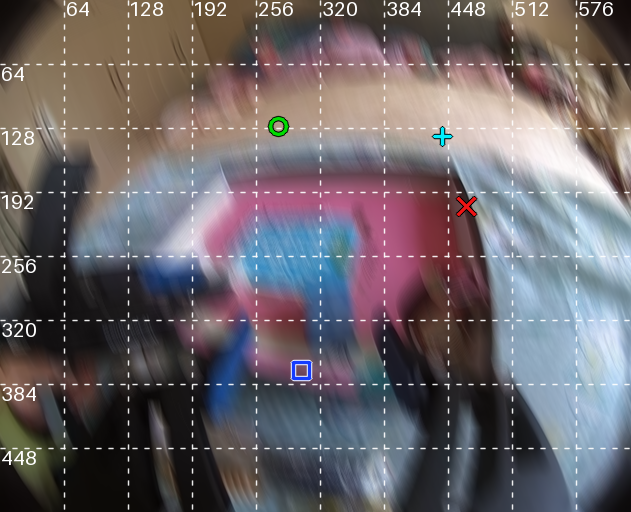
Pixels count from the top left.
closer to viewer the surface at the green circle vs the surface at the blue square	The surface at the blue square.
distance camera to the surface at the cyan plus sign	34.7 centimetres.
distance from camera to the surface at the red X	18.0 centimetres.
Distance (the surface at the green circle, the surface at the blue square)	53.1 centimetres.
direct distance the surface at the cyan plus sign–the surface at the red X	25.6 centimetres.
